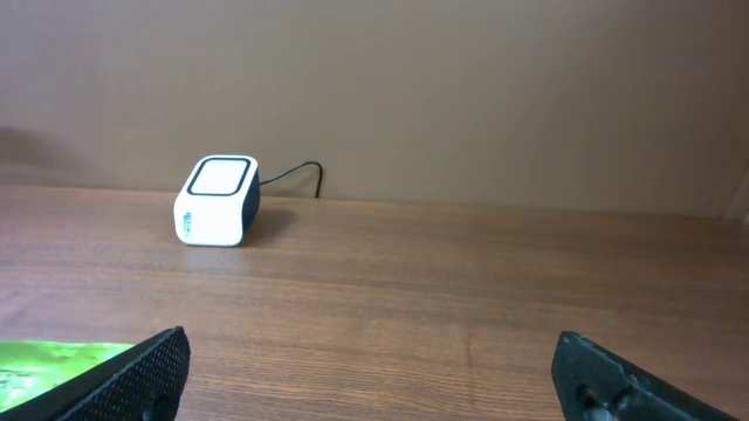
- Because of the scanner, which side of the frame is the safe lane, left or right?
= right
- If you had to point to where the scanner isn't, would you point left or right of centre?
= right
